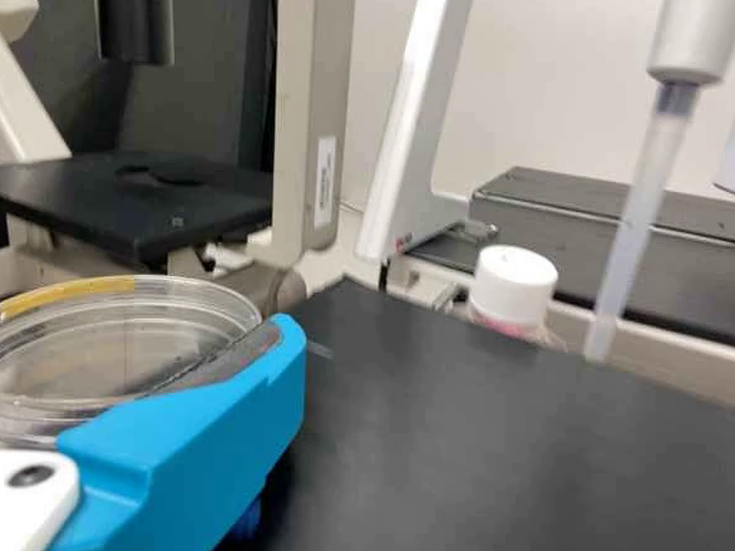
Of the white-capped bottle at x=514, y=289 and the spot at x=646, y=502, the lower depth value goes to the spot at x=646, y=502.
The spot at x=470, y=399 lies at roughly 21 centimeters from the camera.
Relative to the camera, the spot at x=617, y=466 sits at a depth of 18 centimeters.
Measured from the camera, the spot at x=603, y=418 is 21 centimeters away.
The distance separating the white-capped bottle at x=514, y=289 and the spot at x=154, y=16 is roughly 27 centimeters.
